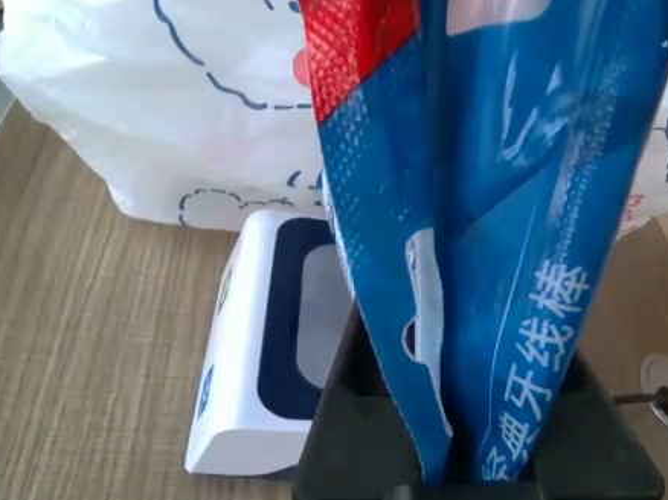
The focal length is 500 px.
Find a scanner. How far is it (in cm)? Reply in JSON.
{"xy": [267, 365], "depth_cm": 15.4}
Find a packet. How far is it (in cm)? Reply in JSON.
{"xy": [497, 212], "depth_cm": 6.2}
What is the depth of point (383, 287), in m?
0.065
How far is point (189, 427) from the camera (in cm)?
18.3
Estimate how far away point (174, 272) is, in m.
0.217
